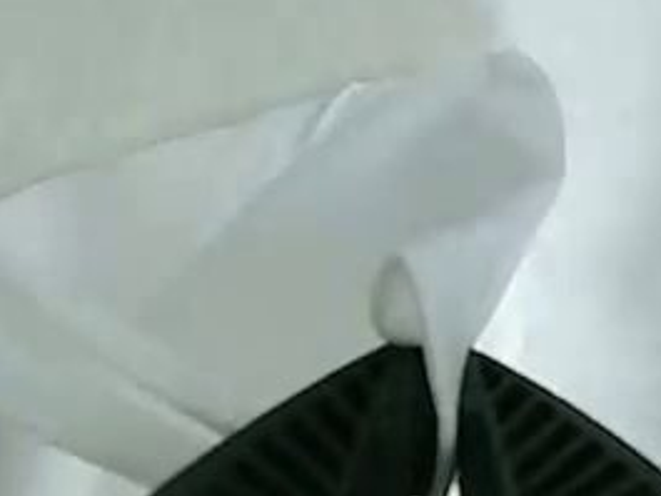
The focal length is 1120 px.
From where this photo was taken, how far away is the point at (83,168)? I'd estimate 235 millimetres.
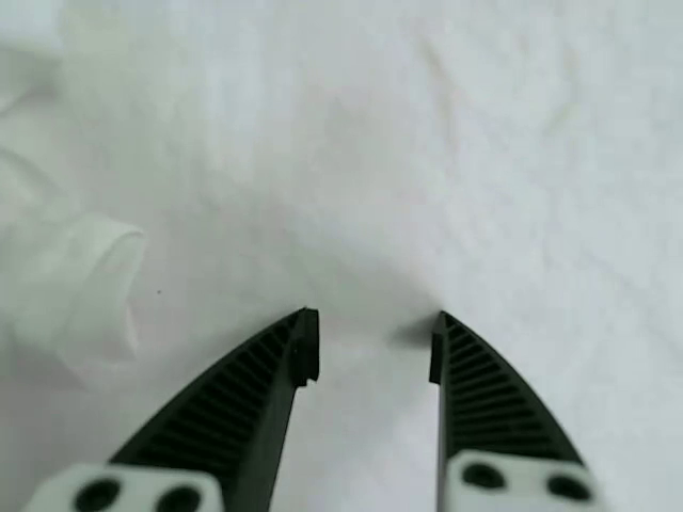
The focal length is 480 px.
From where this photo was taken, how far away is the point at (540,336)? I'd estimate 145 millimetres.
